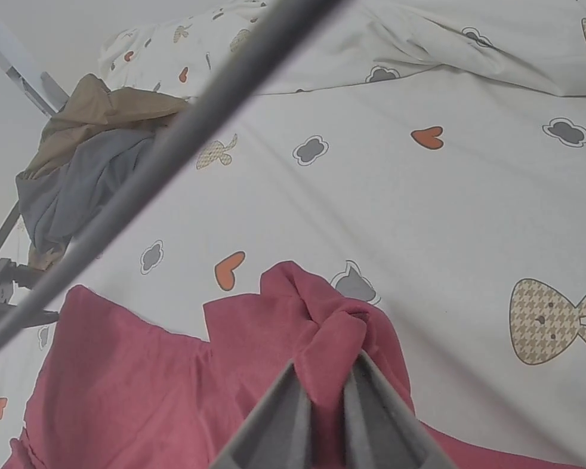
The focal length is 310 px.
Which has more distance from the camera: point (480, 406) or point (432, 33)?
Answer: point (432, 33)
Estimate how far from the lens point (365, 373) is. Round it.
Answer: 3 inches
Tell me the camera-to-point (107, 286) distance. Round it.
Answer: 16 inches
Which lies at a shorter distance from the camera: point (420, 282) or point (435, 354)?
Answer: point (435, 354)
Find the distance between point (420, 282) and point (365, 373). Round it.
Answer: 6 inches
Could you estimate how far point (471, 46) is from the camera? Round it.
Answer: 11 inches
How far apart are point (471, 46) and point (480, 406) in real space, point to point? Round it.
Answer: 14 inches
